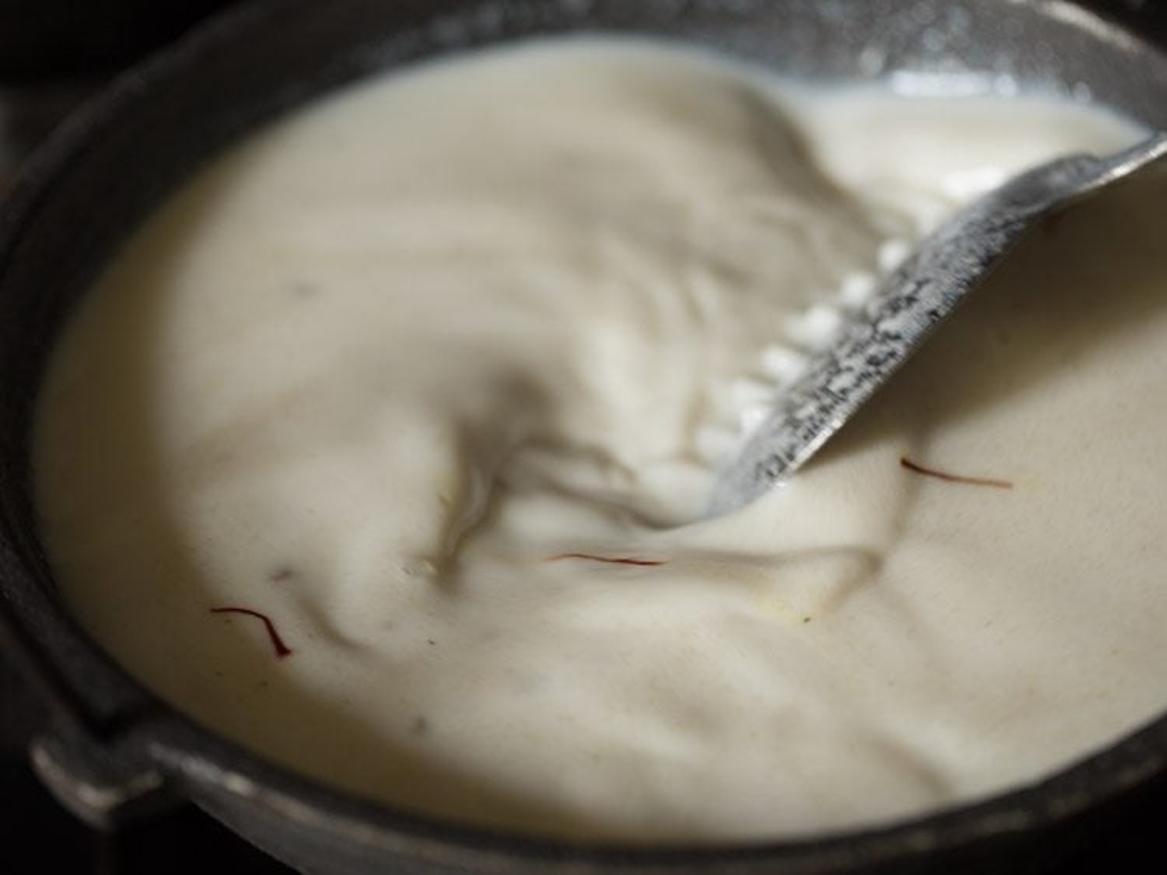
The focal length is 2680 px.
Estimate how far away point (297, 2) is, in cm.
63.2
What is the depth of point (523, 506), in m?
0.531
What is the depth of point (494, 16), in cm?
64.8
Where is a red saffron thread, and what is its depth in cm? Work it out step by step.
Pixel: (607, 559)
Edges: (548, 556), (663, 562)
Apparent size = √((663 - 548)² + (562 - 556)²) = 115 px
True size ≈ 2.2 cm
Distance = focal length × true size / apparent size = 2680 × 2.2 / 115 = 51.3 cm
